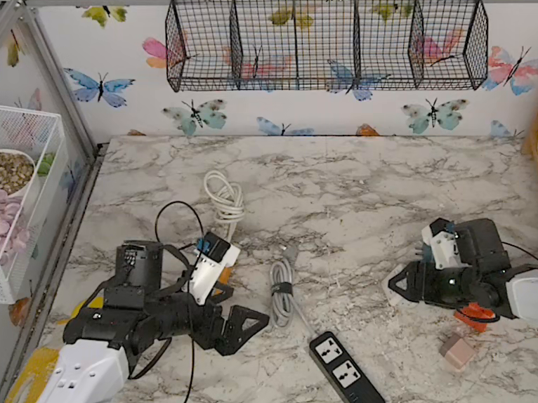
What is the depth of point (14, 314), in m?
0.984
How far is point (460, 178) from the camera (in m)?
1.175
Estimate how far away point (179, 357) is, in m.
0.917
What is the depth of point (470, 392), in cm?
88.0
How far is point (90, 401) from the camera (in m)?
0.501
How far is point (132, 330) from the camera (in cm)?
58.1
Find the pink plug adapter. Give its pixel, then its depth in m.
(459, 354), 0.899 m
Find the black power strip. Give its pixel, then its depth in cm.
(348, 380), 86.0 cm
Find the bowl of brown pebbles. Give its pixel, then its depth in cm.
(12, 173), 71.2 cm
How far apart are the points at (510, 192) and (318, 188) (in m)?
0.419
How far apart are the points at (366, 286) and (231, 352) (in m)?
0.366
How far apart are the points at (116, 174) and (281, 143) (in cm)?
38.0
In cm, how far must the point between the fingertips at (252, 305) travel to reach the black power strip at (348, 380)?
20.9
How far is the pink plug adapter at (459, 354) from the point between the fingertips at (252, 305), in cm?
36.9
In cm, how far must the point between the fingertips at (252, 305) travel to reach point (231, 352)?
10.4
